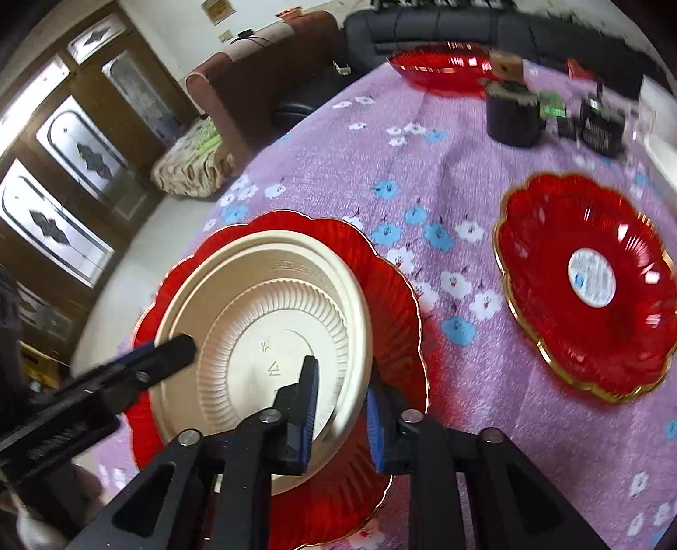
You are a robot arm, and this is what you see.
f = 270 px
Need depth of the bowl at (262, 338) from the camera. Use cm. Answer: 15.9 centimetres
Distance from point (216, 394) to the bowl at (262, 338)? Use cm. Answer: 4.9 centimetres
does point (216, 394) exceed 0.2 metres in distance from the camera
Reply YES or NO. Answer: NO
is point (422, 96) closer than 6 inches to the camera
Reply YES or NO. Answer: NO
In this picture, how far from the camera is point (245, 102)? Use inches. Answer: 38.4 inches
